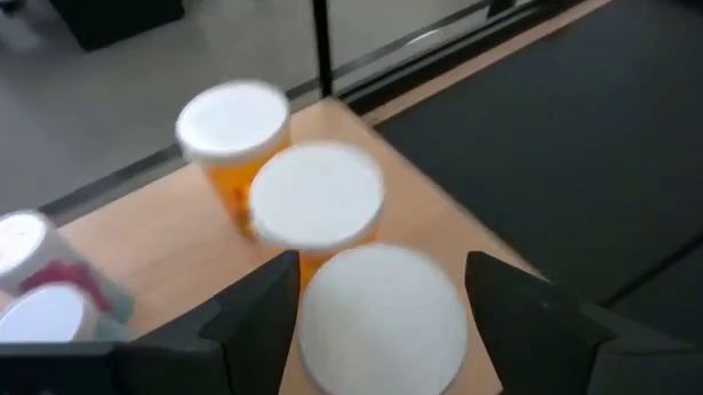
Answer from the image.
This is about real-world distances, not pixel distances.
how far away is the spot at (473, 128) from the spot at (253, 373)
10.7 inches
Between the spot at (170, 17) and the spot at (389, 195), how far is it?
97.1 inches
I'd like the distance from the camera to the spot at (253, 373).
2.8 inches
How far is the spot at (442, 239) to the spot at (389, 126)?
5.8 inches
